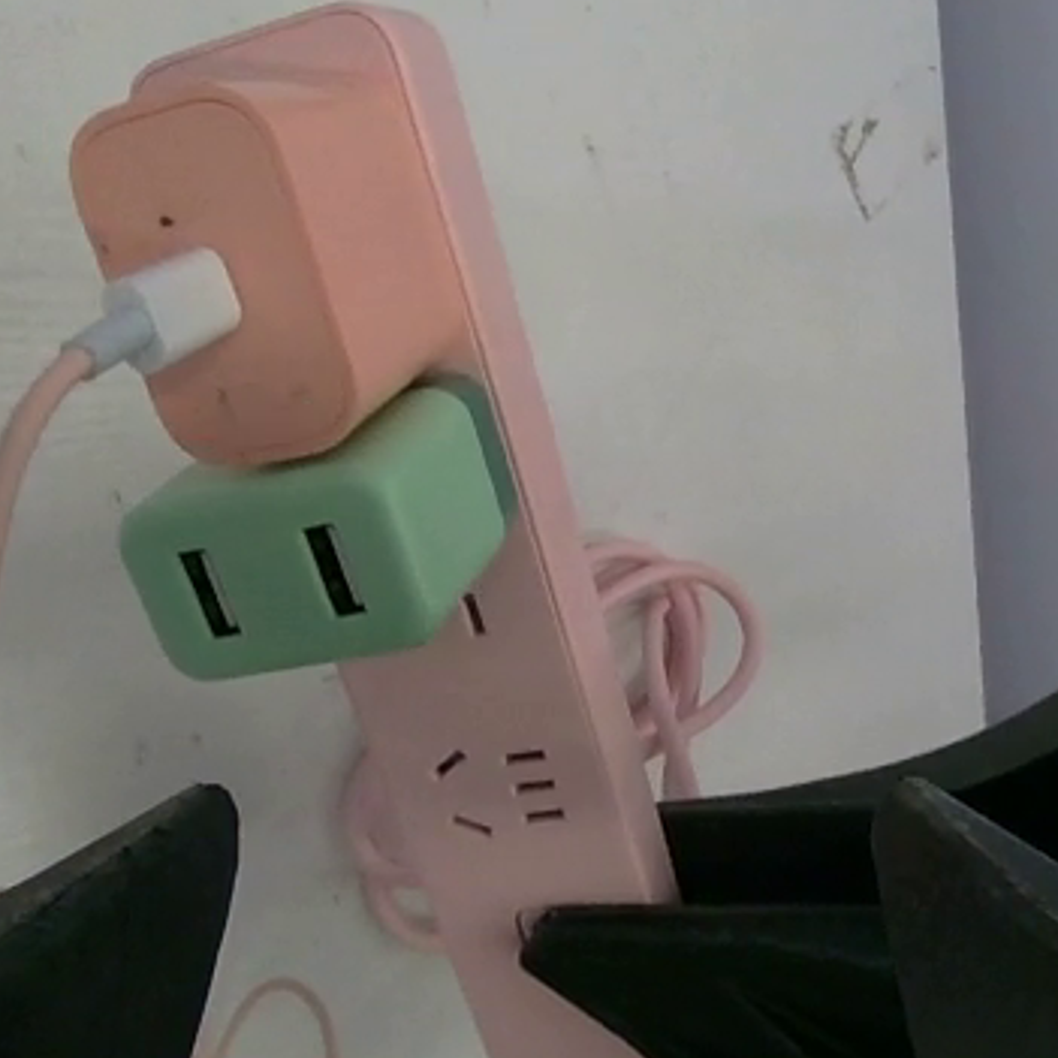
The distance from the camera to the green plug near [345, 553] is 14.7 centimeters.
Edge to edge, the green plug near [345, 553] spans 2.6 centimeters.
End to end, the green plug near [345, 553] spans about 5.2 centimeters.
